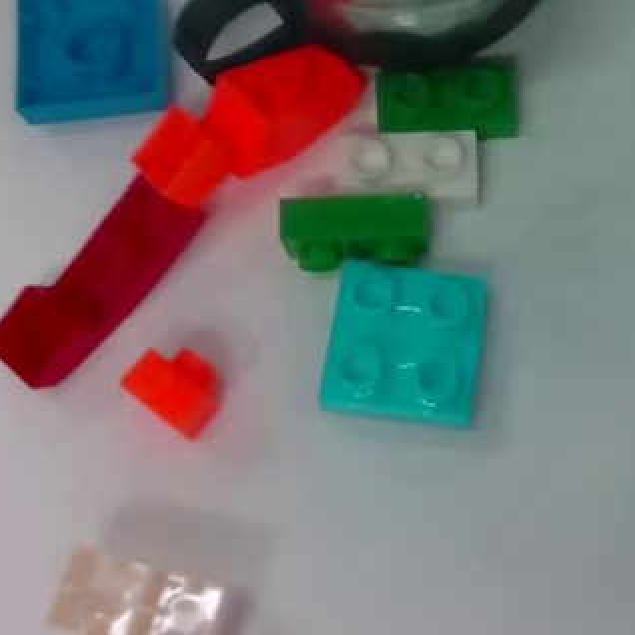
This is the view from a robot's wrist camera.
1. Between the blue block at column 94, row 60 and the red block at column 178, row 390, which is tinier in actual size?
the red block
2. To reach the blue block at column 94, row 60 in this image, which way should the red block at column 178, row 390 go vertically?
up
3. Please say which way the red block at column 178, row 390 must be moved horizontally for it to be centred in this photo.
right
